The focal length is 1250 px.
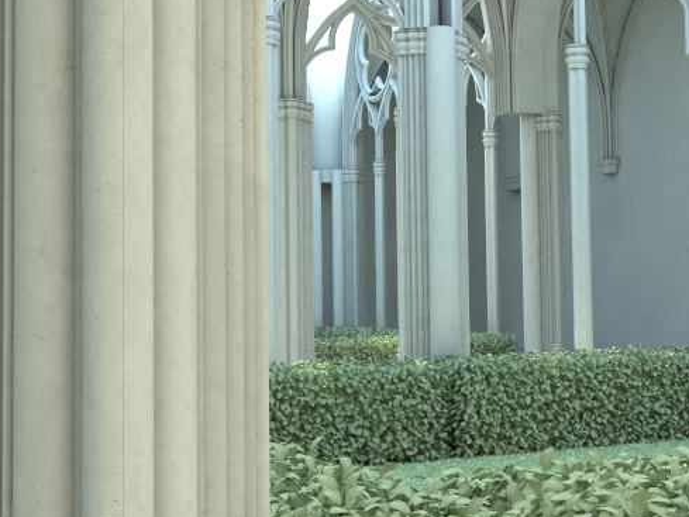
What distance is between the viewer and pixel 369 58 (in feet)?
82.3

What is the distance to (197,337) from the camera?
8.09 feet

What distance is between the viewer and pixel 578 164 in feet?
41.5

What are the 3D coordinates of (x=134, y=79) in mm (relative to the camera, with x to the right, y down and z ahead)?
(-371, -320, 2280)

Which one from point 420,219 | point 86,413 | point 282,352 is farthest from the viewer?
point 282,352

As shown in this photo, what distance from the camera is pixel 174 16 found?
7.87 feet

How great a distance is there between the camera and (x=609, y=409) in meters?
11.4

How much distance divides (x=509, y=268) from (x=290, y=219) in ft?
40.1

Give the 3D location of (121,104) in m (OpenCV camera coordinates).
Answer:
(-0.39, -0.27, 2.27)

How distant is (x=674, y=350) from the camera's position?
1190cm

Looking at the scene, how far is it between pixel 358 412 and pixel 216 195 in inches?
329

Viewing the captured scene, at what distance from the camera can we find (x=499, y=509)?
12.0 feet

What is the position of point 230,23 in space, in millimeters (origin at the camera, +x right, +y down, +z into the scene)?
(-230, -479, 2573)

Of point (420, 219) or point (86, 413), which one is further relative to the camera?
point (420, 219)

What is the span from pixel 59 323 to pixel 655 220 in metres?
20.9

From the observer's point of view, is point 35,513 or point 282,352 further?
point 282,352

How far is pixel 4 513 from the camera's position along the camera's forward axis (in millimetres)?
2335

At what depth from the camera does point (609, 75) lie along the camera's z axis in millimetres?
23320

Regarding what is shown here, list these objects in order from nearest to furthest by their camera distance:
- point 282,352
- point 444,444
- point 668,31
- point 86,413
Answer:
point 86,413
point 444,444
point 282,352
point 668,31

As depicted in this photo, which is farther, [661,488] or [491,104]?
[491,104]

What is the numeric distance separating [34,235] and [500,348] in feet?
52.3

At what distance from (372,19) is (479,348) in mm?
4853

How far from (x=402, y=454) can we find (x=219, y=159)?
27.8 feet
